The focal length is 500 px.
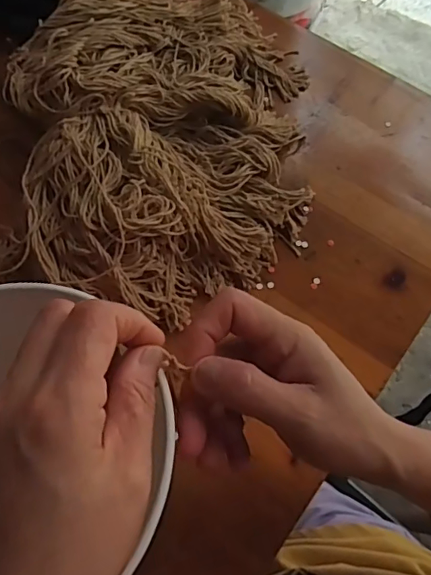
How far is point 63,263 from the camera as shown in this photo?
36.1cm

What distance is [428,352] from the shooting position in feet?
3.457

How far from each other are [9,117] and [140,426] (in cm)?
37.1

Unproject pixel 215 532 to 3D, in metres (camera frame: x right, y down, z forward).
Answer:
(0.001, 0.157, 0.339)

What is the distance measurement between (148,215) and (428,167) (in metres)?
0.256

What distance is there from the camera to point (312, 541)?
46.0 centimetres

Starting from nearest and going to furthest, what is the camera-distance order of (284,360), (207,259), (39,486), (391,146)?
1. (39,486)
2. (284,360)
3. (207,259)
4. (391,146)

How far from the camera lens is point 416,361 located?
105.0 cm

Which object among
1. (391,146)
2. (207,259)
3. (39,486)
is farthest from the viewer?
(391,146)

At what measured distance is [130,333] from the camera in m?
0.213

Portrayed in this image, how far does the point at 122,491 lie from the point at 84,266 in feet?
0.653

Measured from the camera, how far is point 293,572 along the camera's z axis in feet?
1.340

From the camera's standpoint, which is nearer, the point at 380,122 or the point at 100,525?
the point at 100,525

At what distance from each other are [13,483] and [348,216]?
326 millimetres

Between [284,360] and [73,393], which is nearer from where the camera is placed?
[73,393]

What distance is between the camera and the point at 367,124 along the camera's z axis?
0.443 metres

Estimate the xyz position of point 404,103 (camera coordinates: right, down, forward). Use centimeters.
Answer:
(18.0, -17.5, 44.7)

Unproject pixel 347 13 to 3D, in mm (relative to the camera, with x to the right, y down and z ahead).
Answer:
(384, -798, 1358)

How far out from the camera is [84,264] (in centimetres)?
35.3

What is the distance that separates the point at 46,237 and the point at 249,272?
0.153 m

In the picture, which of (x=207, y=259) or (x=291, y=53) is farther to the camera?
(x=291, y=53)

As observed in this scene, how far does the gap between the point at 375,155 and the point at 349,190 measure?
1.77 inches

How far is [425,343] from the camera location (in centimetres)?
106.1
